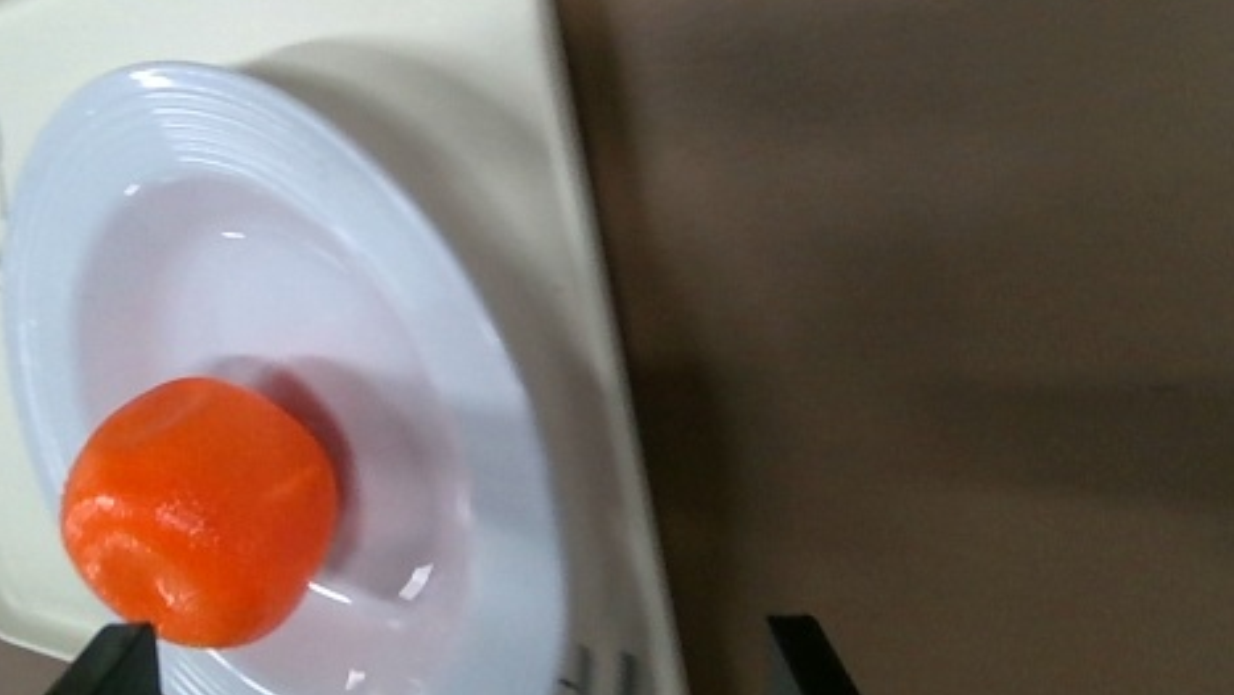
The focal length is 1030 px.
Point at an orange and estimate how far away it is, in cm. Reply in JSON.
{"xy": [199, 500], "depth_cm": 25.2}
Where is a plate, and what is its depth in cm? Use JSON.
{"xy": [199, 231], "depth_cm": 30.6}
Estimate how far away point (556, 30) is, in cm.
23.3
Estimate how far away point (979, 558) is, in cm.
21.2
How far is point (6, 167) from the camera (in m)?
0.38
